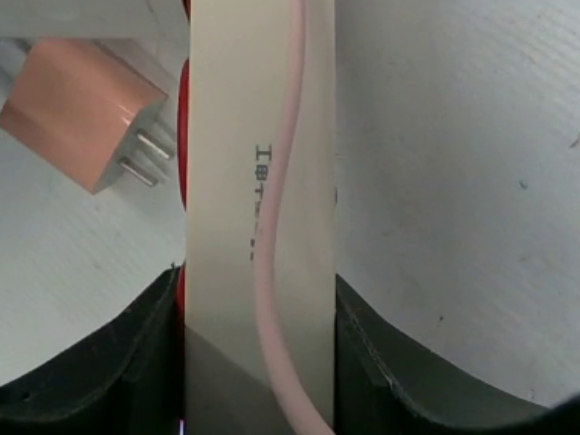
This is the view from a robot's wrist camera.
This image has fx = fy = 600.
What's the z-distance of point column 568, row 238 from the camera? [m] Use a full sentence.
The camera sees point column 568, row 238 at a depth of 0.177 metres.
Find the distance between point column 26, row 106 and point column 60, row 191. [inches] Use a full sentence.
Between point column 26, row 106 and point column 60, row 191, the distance is 2.0 inches.
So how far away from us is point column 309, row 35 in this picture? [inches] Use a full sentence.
In camera coordinates, point column 309, row 35 has a depth of 4.6 inches.
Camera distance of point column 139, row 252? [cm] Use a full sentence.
In this image, the depth of point column 139, row 252 is roughly 23.2 centimetres.
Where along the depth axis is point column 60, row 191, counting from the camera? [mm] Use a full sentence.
Point column 60, row 191 is at a depth of 242 millimetres.
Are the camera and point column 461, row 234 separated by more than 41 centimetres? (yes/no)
no
